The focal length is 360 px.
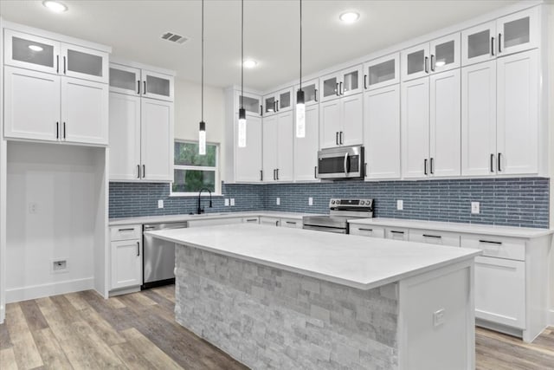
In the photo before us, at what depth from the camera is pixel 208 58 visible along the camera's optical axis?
14.7 feet

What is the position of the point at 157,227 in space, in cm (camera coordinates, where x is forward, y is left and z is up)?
(452, 149, -53)

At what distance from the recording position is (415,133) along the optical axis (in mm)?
3945

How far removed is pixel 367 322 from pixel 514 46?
115 inches

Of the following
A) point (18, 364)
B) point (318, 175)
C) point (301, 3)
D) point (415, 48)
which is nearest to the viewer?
point (18, 364)

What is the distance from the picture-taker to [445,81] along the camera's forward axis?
12.1 ft

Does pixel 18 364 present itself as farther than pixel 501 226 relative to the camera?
No

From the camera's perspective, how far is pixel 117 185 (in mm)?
4684

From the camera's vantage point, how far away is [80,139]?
152 inches

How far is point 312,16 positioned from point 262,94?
2628 mm

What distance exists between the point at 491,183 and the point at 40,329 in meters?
4.47

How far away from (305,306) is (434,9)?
2.88 m

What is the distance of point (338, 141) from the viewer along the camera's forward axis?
4.74 meters

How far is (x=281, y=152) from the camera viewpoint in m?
5.59

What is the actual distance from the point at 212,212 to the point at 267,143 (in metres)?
1.41

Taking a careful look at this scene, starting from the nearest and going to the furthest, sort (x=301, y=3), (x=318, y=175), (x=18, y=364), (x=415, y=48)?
1. (x=18, y=364)
2. (x=301, y=3)
3. (x=415, y=48)
4. (x=318, y=175)

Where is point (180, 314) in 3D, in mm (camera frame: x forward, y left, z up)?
(3330, 892, -1192)

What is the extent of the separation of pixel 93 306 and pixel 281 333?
8.25ft

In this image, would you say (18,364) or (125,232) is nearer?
(18,364)

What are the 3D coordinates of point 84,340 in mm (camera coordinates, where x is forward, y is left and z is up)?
(2963, 1584, -1281)

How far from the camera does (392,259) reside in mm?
1922

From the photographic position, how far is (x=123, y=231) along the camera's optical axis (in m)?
4.24

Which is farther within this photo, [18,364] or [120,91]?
[120,91]
